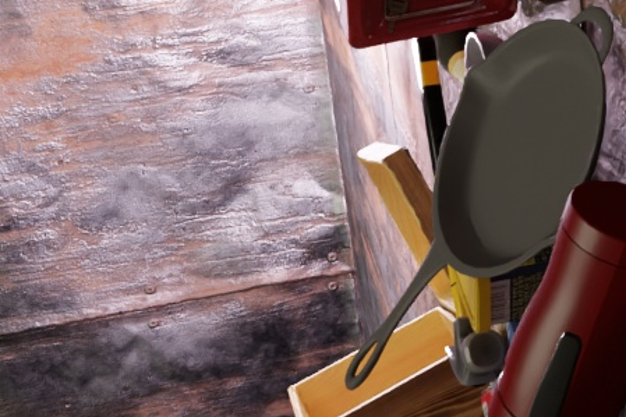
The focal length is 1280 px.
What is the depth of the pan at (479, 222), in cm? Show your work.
Edge pixels: (607, 13), (349, 388)
Actual size parallel to the image plane ≈ 33.3 cm
Size in the image = √((607 − 349)² + (388 − 13)²) = 455 px
Distance = focal length × actual size ÷ size in the image = 1280 × 33.3 ÷ 455 = 93.7 cm
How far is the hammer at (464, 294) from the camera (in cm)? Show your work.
Edge pixels: (429, 38), (493, 381)
Actual size parallel to the image plane ≈ 31.3 cm
Size in the image = √((493 − 429)² + (381 − 38)²) = 349 px
Distance = focal length × actual size ÷ size in the image = 1280 × 31.3 ÷ 349 = 114.8 cm
